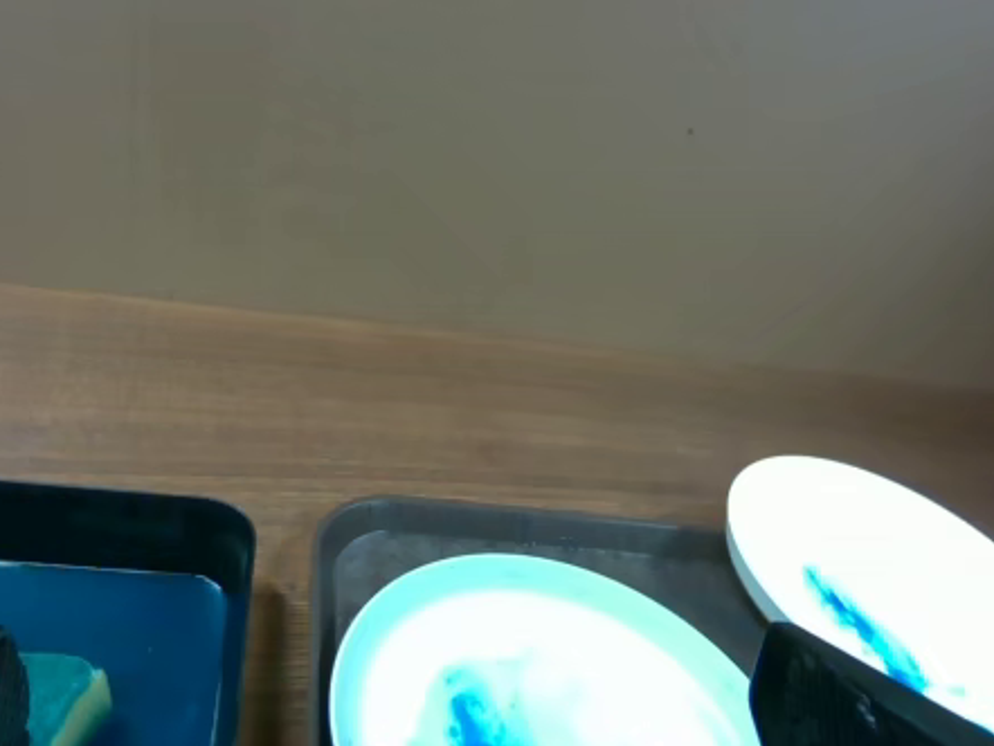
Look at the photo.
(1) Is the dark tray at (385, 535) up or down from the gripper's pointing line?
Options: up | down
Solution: down
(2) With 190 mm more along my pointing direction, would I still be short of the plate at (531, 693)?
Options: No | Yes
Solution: No
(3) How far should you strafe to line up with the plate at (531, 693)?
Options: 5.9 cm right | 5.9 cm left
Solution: 5.9 cm right
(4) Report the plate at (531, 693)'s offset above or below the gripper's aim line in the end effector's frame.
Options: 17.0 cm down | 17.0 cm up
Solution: 17.0 cm down
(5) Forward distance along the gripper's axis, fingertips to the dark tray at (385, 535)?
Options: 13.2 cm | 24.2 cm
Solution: 24.2 cm
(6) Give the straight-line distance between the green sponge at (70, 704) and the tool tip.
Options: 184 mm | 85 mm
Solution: 184 mm
